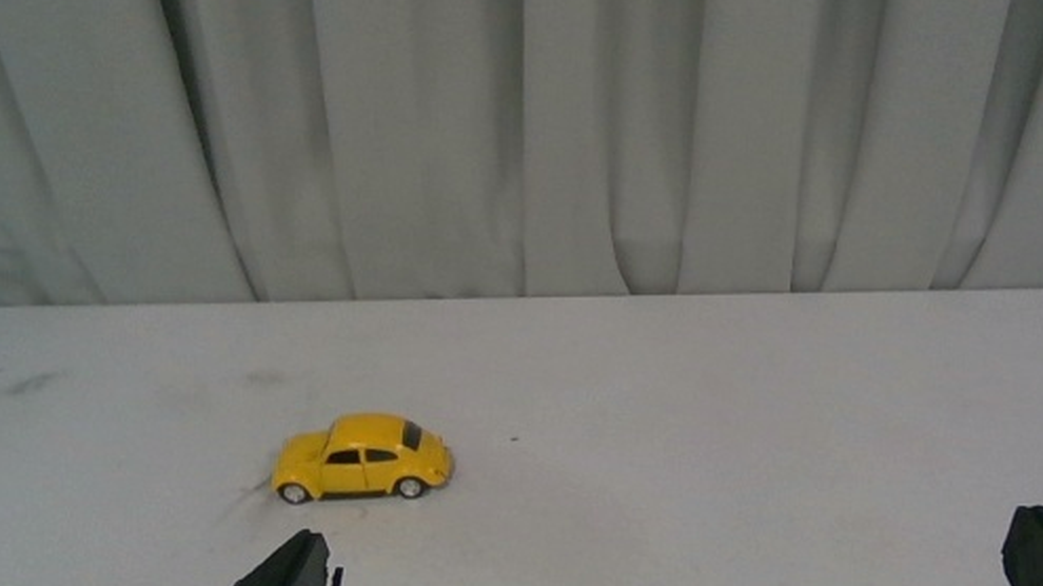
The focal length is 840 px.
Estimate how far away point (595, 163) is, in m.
0.598
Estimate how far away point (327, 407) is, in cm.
58.6
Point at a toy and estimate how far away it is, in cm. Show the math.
Pixel: (369, 454)
Opposite edges: (278, 460), (450, 453)
Span in pixels = sqrt((450 - 278)^2 + (460 - 453)^2) = 172 px
Real span: about 9.9 cm
Distance = focal length * real span / span in pixels = 840 * 9.9 / 172 = 48.3 cm
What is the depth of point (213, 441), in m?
0.556
